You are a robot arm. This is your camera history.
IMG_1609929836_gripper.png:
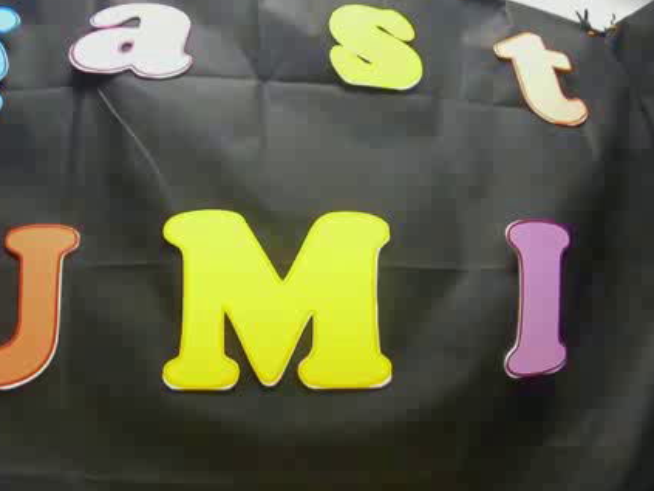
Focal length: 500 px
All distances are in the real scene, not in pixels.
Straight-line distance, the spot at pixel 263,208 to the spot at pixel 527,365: 53.6 centimeters.
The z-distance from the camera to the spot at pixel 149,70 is 78.1 centimeters.
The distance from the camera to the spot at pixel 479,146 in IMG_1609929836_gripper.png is 90.7 centimeters.
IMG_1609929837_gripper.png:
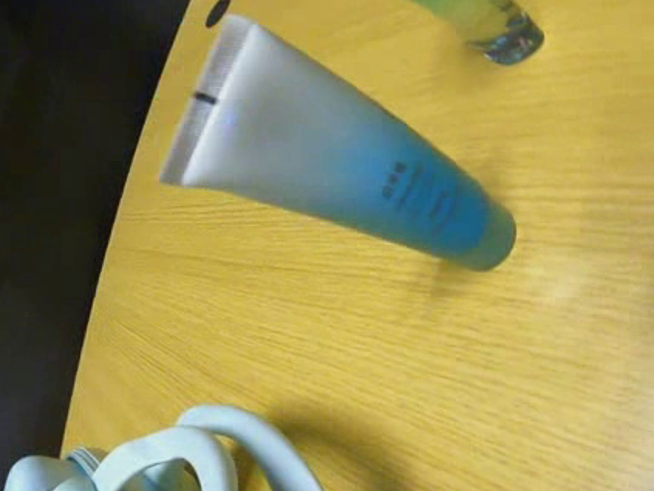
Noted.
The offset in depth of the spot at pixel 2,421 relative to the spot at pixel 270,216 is 16.1 centimeters.
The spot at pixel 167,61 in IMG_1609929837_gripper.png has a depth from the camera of 58.8 centimeters.
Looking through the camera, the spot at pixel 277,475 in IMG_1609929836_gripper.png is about 65.5 centimeters away.
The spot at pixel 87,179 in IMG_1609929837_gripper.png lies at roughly 56.6 centimeters from the camera.
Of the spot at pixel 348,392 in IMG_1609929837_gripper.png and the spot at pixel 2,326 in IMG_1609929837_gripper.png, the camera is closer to the spot at pixel 348,392 in IMG_1609929837_gripper.png.
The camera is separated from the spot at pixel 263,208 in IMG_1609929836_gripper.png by 75.4 centimeters.
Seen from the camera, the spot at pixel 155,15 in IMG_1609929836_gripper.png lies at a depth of 82.2 centimeters.
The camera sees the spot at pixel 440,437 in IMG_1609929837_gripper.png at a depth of 17.6 centimeters.
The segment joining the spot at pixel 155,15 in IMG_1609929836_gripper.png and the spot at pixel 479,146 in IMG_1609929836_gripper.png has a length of 65.8 centimeters.
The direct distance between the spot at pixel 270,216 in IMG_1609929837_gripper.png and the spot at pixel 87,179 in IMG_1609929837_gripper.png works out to 37.3 centimeters.
